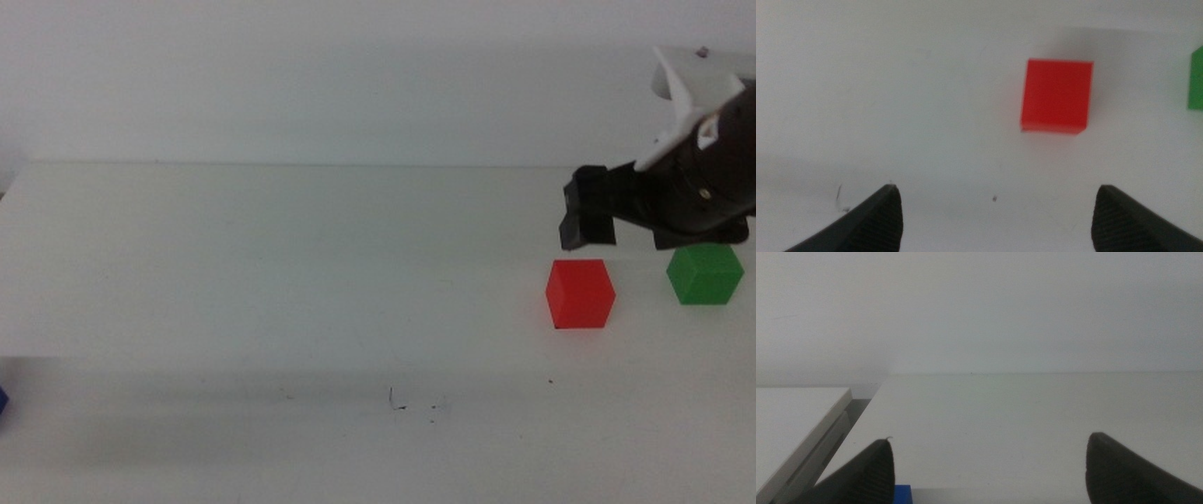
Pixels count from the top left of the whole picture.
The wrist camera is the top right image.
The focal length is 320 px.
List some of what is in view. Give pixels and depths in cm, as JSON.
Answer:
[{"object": "red cube", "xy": [1056, 94], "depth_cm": 24.4}, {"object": "green cube", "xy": [1197, 79], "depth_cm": 26.5}]

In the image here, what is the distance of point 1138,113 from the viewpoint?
277mm

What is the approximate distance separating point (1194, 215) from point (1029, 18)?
0.730 ft

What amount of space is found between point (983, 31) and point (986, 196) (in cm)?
15.6

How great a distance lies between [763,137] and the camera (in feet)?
1.066

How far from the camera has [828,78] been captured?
0.320m

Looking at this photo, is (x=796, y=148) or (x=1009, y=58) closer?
(x=1009, y=58)

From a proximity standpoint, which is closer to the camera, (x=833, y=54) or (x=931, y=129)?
(x=931, y=129)

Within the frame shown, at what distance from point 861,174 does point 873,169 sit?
0.013 meters

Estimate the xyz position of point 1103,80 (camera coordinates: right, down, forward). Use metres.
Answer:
(0.111, -0.040, 0.285)

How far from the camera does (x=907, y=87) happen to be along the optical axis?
30.8cm

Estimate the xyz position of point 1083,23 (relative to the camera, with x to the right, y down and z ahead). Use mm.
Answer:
(95, -93, 292)

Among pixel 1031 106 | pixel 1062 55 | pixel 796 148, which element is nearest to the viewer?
pixel 1031 106

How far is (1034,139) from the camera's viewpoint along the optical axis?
28.7 centimetres

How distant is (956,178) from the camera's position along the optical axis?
0.294m

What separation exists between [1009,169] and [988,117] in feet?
0.170

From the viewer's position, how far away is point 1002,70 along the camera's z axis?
29.8 centimetres

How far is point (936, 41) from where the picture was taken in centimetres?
30.9
